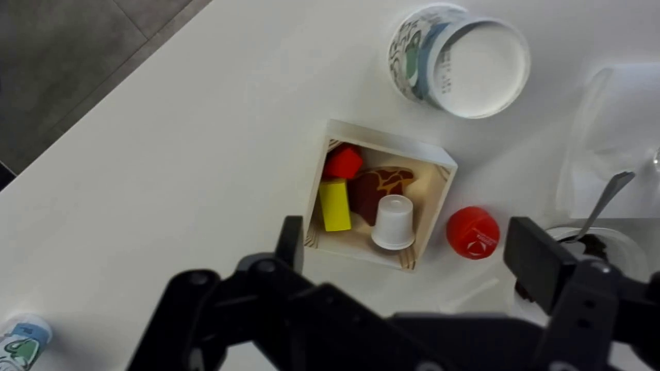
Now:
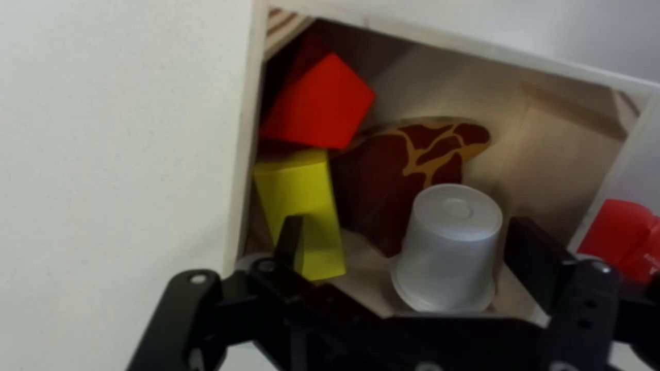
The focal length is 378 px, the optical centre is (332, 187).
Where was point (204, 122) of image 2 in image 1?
[297, 164]
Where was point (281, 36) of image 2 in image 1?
[333, 146]
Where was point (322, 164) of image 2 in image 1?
[343, 183]
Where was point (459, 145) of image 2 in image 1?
[400, 179]
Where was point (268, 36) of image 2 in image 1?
[329, 146]
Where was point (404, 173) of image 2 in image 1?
[377, 189]
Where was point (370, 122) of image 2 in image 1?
[365, 167]
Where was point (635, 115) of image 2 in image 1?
[448, 174]
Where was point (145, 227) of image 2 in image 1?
[266, 207]
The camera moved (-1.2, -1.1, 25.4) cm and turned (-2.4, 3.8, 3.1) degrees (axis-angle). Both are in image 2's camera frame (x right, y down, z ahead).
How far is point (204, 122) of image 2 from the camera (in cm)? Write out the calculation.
Same point in image 1: (297, 164)
Lens distortion: small
With the camera's turn undone = (297, 164) rotated by (2.4, -3.8, -3.1) degrees = (270, 150)
Parallax in x = 270 - 204 = 66 px
Pixels from centre = 270 - 332 = -62 px
Depth = (focal length * move right - pixels from centre * move ahead) / parallax = (378 * (-1.2) - (-62) * 25.4) / 66 = (-453.6 - (-1574.8)) / 66 = 1121.2 / 66 = 17.0 cm
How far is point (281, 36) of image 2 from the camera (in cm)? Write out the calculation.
Same point in image 1: (333, 146)
Lens distortion: small
With the camera's turn undone = (333, 146) rotated by (2.4, -3.8, -3.1) degrees = (305, 130)
Parallax in y = 130 - 36 = 94 px
Pixels from centre = 130 - 187 = -57 px
Depth = (focal length * move down - pixels from centre * move ahead) / parallax = (378 * (-1.1) - (-57) * 25.4) / 94 = (-415.8 - (-1447.8)) / 94 = 1032 / 94 = 11.0 cm
